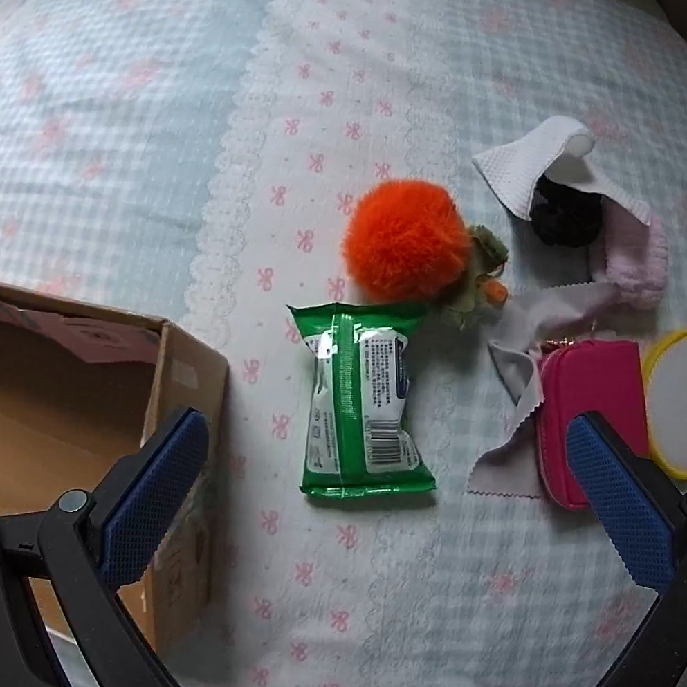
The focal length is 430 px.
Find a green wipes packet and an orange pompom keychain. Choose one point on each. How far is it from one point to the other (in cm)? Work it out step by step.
Green wipes packet: at (360, 452), depth ≈ 21.3 cm
Orange pompom keychain: at (406, 243), depth ≈ 22.0 cm
Difference across the image ≈ 11.3 cm
Depth difference = 22.0 - 21.3 = 0.7 cm
Straight-line distance = √(difference across the image² + depth difference²) = √(11.3² + 0.7²) = 11.3 cm
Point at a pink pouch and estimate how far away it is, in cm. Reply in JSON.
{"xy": [594, 374], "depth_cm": 22.5}
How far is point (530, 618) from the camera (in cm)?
20.6
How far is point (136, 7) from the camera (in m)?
0.346
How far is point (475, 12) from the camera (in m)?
0.364
